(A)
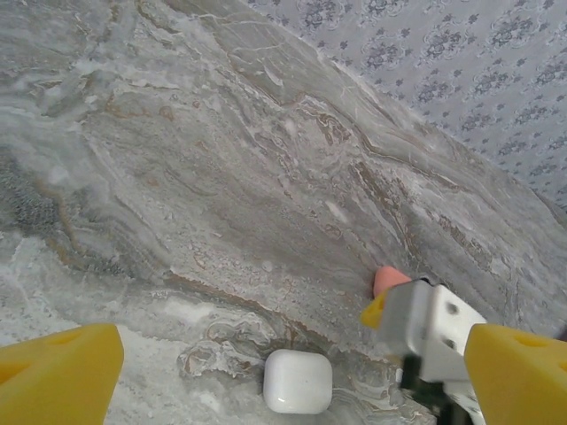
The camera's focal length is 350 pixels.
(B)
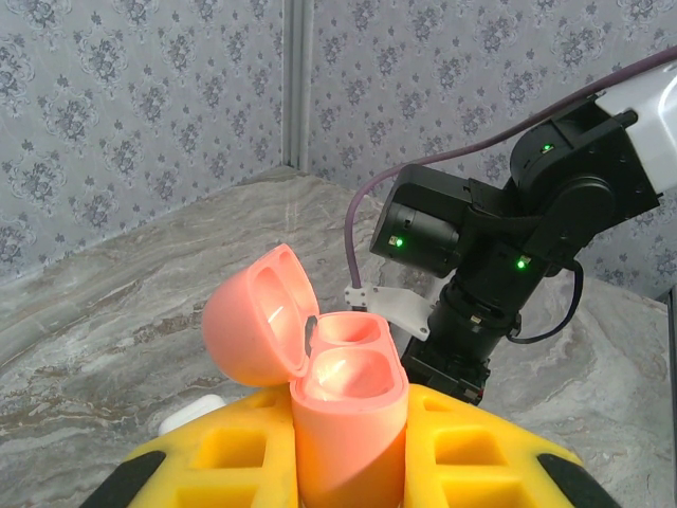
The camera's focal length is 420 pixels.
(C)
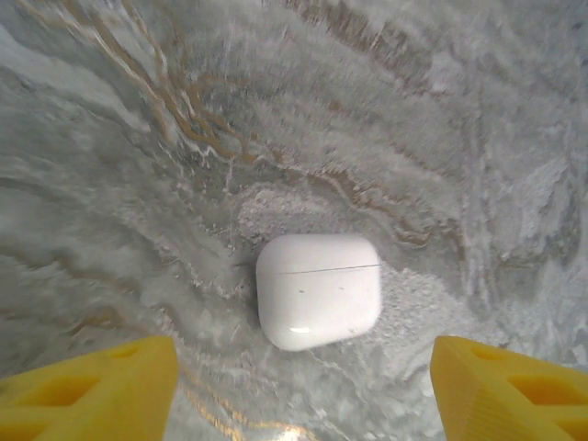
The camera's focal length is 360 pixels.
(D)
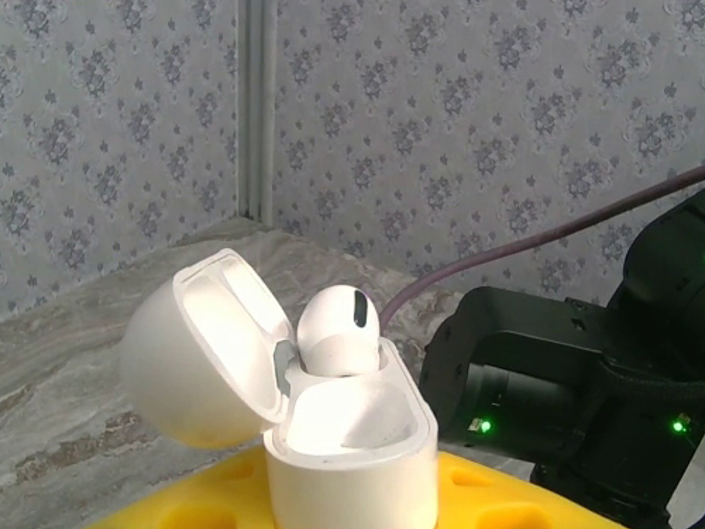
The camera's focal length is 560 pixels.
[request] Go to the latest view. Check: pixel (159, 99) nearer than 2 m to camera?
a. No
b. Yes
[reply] b
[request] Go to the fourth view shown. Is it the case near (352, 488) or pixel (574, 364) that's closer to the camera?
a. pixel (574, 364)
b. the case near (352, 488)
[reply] b
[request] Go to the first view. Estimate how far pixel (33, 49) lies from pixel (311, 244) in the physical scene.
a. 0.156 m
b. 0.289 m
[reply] b
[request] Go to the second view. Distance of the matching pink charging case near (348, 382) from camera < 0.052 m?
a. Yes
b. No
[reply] b
